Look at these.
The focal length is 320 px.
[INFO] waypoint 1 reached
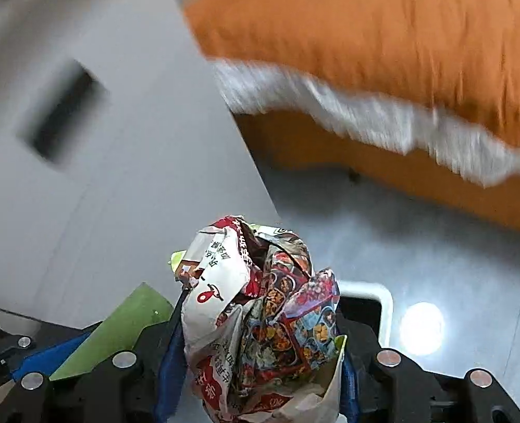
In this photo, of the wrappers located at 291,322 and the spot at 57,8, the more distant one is the spot at 57,8.
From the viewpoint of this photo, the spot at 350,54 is 40.7 centimetres away.
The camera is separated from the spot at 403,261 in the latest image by 74.9 centimetres.
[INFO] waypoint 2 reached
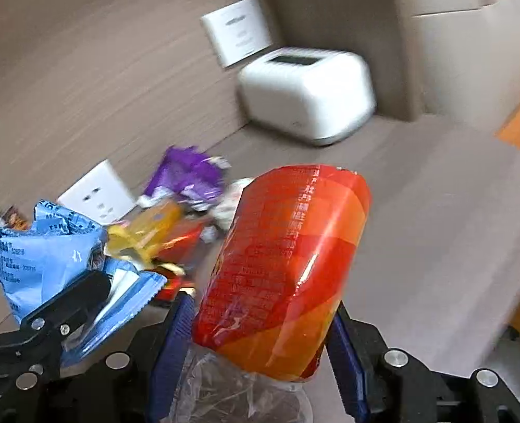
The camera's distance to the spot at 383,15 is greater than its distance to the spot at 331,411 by 10.7 centimetres.
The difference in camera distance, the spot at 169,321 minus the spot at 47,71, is -20.4 centimetres.
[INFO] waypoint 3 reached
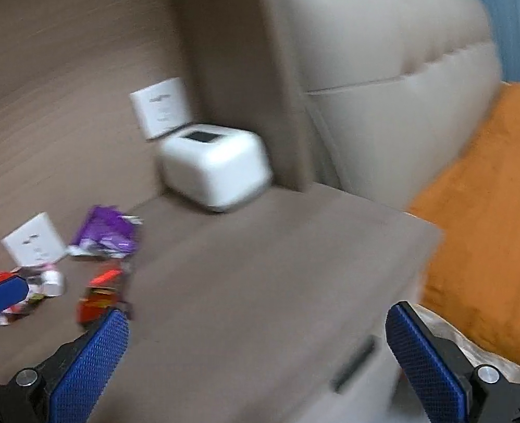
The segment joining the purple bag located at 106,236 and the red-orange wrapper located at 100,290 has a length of 9.3 centimetres.
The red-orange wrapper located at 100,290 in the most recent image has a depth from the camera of 32.0 centimetres.
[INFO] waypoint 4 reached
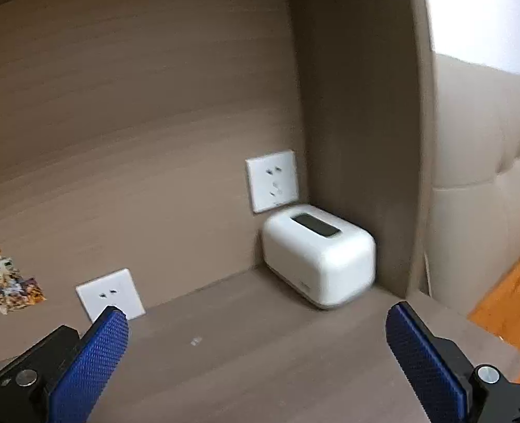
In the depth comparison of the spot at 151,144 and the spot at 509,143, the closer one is the spot at 151,144.
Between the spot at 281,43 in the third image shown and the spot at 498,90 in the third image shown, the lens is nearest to the spot at 281,43 in the third image shown.
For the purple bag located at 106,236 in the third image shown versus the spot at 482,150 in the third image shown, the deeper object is the spot at 482,150 in the third image shown.
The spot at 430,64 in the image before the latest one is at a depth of 74.0 centimetres.
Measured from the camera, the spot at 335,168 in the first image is 91.1 centimetres away.
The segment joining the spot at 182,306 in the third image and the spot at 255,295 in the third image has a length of 7.9 centimetres.
